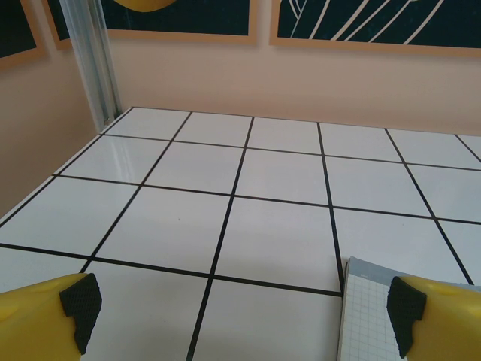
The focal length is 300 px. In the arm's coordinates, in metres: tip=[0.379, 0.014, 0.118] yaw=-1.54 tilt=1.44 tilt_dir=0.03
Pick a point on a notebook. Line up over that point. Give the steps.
Notebook: at (368, 308)
Where the gripper would land: below the image
Gap right in the image ≈ 0.090 m
Gap up in the image ≈ 0.061 m
Image right, in the arm's axes = (cos(yaw), sin(yaw)) = (cos(-1.54), sin(-1.54)) = (0.031, -1.000)
Image up, in the arm's axes = (-sin(yaw), cos(yaw)) = (1.000, 0.031)
Move = gap right × image right + gap up × image up = 0.090 × (0.031, -1.000) + 0.061 × (1.000, 0.031) = (0.064, -0.088) m
New position = tip + move = (0.379, 0.014) + (0.064, -0.088) = (0.443, -0.074) m
Length of the move = √(0.064² + (-0.088)²) = 0.109 m
Lined up already (within 0.02 m)? 0.109 ≥ 0.02, so no
